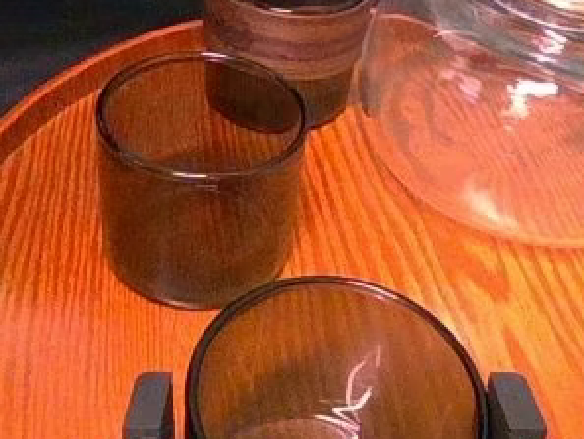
The camera sees point (x=510, y=32) at a depth of 26.5 cm.
The distance of point (x=236, y=339) from point (x=553, y=302) is about 14.0 cm.
Measured in 3D, the distance from point (x=429, y=438) to point (x=317, y=410) is 3.1 cm.
Of point (x=317, y=410) and point (x=553, y=302), the one nearer the lens is point (x=317, y=410).
From the look of it, point (x=236, y=339) is 18.7 cm from the camera.
